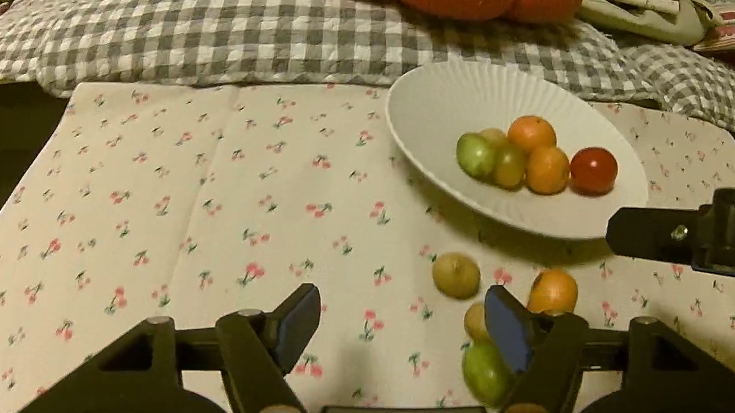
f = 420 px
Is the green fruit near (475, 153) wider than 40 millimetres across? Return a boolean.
False
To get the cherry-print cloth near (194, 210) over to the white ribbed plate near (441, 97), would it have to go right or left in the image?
Right
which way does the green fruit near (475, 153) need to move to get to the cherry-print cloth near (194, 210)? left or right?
Left
